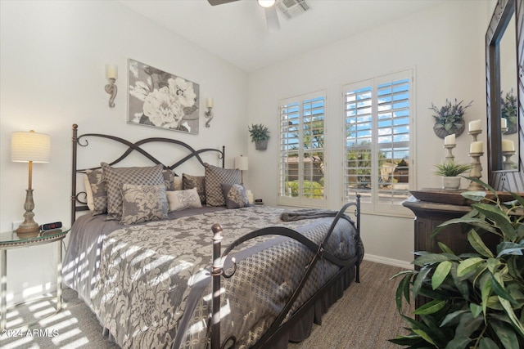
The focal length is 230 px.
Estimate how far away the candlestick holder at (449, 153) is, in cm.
172.3
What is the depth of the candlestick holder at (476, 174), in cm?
143.9
